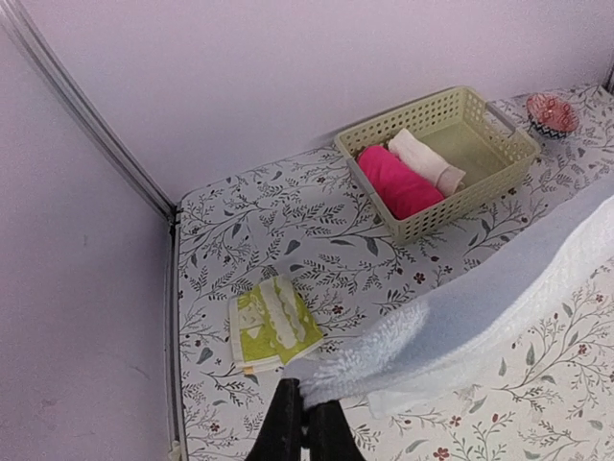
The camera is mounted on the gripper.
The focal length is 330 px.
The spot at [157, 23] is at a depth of 0.383 m.
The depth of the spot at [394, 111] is 0.534 m.
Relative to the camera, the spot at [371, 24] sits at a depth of 0.449 m.
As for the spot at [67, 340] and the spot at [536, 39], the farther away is the spot at [536, 39].
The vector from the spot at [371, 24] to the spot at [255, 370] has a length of 0.556 m.
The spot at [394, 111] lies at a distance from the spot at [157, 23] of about 0.414 m.
